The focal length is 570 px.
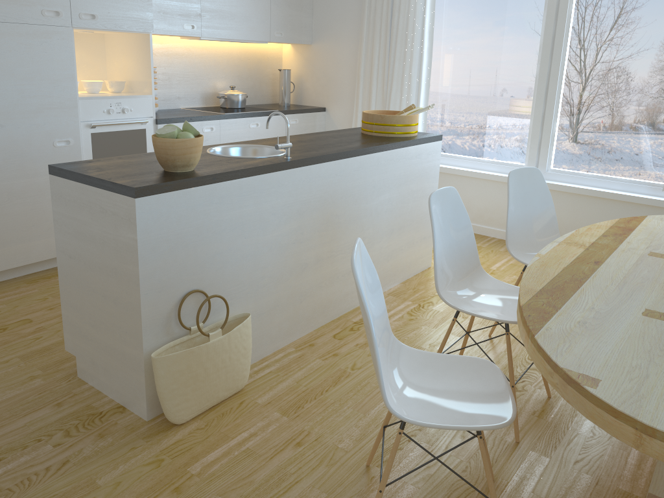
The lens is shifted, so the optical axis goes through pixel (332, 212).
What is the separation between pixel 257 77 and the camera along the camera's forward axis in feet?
18.8

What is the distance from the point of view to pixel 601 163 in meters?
4.36

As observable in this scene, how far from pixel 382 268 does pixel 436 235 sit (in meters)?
1.25

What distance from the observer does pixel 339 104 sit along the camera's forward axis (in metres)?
5.62

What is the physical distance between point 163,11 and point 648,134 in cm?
366

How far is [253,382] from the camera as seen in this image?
101 inches

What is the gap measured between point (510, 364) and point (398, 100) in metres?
3.26

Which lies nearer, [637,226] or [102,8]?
[637,226]

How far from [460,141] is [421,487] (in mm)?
3524

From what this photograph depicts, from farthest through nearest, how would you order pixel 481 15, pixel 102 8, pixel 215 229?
pixel 481 15 → pixel 102 8 → pixel 215 229

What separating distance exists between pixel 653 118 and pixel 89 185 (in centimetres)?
378

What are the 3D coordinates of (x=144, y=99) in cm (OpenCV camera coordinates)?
(-133, -81, 408)

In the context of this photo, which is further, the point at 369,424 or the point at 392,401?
the point at 369,424

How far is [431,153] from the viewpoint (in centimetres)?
381

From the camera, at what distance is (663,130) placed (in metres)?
4.07

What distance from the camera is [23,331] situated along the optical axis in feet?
9.74

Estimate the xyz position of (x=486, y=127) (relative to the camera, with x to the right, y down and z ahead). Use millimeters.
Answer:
(1309, -723, 4857)

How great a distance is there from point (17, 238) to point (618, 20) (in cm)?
432

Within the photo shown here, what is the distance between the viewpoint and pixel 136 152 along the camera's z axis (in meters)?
4.11

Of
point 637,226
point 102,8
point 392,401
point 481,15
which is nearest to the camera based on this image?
point 392,401

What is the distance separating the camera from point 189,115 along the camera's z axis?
14.7ft

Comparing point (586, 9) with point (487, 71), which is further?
point (487, 71)

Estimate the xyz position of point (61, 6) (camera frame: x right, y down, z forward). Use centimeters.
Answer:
(-164, -125, 349)
